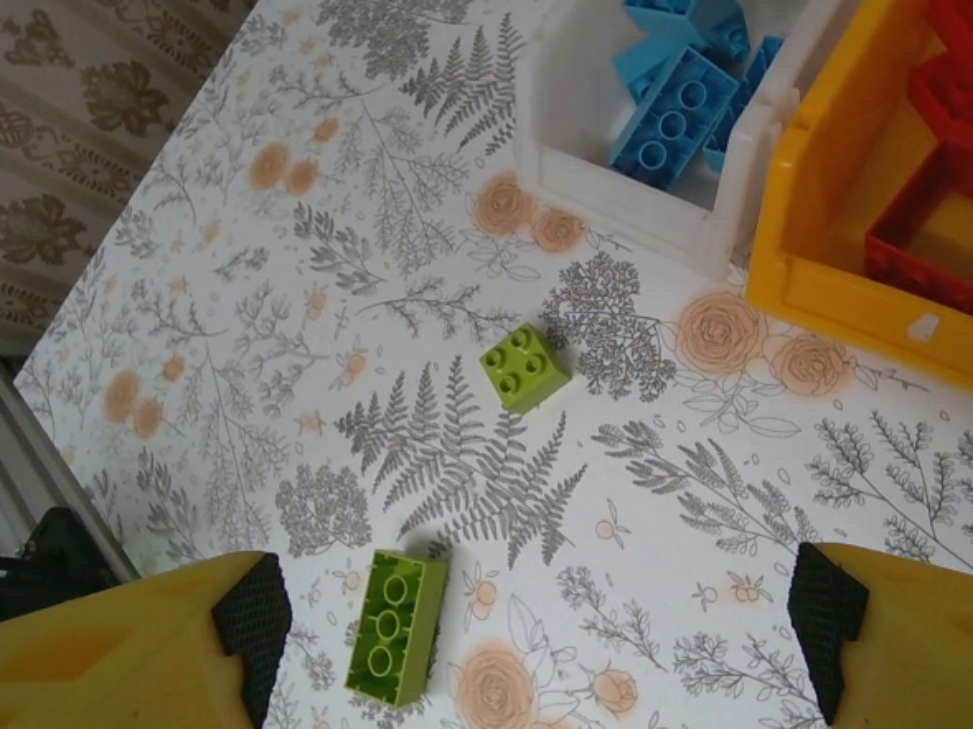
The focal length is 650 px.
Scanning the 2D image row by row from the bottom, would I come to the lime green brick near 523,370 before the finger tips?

No.

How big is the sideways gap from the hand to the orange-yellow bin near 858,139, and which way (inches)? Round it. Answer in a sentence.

The left/right gap between the gripper fingers and the orange-yellow bin near 858,139 measures 5 in to the right.

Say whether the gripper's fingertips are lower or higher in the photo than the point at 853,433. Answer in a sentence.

In the photo, the gripper's fingertips appear lower than the point at 853,433.

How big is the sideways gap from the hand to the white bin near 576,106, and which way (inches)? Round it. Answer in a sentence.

The left/right gap between the gripper fingers and the white bin near 576,106 measures 1 in to the right.

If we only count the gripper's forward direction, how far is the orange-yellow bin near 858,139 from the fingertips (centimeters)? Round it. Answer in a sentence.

The forward distance from the fingertips along the gripper's axis to the orange-yellow bin near 858,139 is 20 cm.

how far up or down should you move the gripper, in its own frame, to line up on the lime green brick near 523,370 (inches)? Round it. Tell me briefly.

The gripper should go 3 in down.

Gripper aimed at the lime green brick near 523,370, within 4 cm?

no

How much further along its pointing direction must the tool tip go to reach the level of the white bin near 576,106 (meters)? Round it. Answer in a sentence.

The remaining forward travel before the fingers are even with the white bin near 576,106 is 0.27 m.

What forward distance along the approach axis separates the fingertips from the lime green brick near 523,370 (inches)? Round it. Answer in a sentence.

The axial distance from the jaws to the lime green brick near 523,370 is 8 in.

